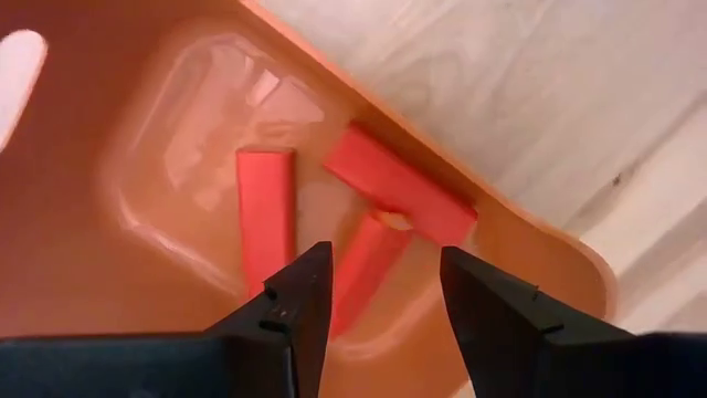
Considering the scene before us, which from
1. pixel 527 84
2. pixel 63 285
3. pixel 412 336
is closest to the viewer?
pixel 63 285

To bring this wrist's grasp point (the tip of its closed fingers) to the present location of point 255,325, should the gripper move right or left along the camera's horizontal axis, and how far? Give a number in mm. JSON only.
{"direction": "left", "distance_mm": 27}

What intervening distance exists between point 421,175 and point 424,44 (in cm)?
6.0

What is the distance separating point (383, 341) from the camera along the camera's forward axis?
0.201 metres

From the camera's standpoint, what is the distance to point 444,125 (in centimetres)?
17.4

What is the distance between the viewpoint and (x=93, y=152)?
0.157 metres

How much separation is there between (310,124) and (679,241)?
215mm

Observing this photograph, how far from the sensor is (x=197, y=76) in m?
0.159

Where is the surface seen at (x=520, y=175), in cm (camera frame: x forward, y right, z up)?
(18.3, 8.4, 1.4)

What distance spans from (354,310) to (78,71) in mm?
156

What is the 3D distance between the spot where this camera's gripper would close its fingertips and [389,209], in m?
0.055

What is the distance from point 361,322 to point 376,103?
12.7 cm

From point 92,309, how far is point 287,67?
0.130 m

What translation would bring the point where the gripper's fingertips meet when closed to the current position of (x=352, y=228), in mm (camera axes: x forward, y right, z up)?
(73, -12, 6)

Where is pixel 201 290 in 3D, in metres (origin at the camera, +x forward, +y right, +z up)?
(0.179, -0.078, -0.044)

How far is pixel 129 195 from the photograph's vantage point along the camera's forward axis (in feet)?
0.558

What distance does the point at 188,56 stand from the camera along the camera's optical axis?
15.6cm

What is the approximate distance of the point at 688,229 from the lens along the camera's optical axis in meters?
0.199

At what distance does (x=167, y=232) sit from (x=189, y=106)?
0.206 feet

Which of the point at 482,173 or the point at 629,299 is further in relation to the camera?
the point at 629,299

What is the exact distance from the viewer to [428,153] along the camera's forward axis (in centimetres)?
14.2

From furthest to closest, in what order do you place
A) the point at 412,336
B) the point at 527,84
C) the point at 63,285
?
the point at 412,336 → the point at 527,84 → the point at 63,285

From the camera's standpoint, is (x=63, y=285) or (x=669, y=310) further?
(x=669, y=310)

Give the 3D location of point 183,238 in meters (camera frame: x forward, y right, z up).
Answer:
(0.178, -0.086, -0.018)

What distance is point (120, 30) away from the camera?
13.5 centimetres

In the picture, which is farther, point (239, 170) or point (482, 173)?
point (482, 173)

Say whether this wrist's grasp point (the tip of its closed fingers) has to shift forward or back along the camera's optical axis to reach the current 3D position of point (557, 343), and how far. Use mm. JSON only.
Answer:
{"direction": "back", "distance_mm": 52}
